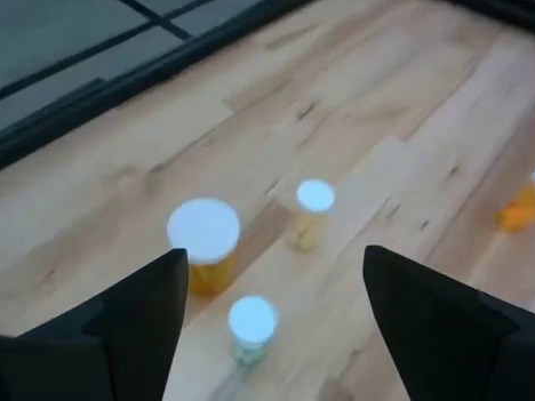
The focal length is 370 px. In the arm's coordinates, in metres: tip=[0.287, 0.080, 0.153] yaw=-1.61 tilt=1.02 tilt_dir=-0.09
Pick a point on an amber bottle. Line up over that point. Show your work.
Amber bottle: at (202, 243)
Spot straight below the gripper: (238, 385)
Error right in the picture ≈ -0.027 m
Error up in the picture ≈ 0.066 m
Picture right, in the arm's axes = (cos(yaw), sin(yaw)) = (cos(-1.61), sin(-1.61)) = (-0.039, -0.999)
Picture up, in the arm's axes = (-sin(yaw), cos(yaw)) = (0.999, -0.039)
Move = error right × picture right + error up × picture up = -0.027 × (-0.039, -0.999) + 0.066 × (0.999, -0.039) = (0.067, 0.024) m
Goal = tip + move = (0.287, 0.080) + (0.067, 0.024) = (0.354, 0.104) m
Length of the move = √(0.067² + 0.024²) = 0.071 m
Lined up before the move (within 0.02 m)? 0.071 ≥ 0.02, so no
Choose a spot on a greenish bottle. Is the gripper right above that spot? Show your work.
Greenish bottle: at (252, 325)
Spot straight below the gripper: (238, 385)
Error right in the picture ≈ 0.003 m
Error up in the picture ≈ 0.018 m
Picture right, in the arm's axes = (cos(yaw), sin(yaw)) = (cos(-1.61), sin(-1.61)) = (-0.039, -0.999)
Picture up, in the arm's axes = (-sin(yaw), cos(yaw)) = (0.999, -0.039)
Move = error right × picture right + error up × picture up = 0.003 × (-0.039, -0.999) + 0.018 × (0.999, -0.039) = (0.018, -0.004) m
Goal = tip + move = (0.287, 0.080) + (0.018, -0.004) = (0.305, 0.076) m
Length of the move = √(0.018² + (-0.004)²) = 0.018 m
Lined up (within 0.02 m)? 0.018 < 0.02, so yes
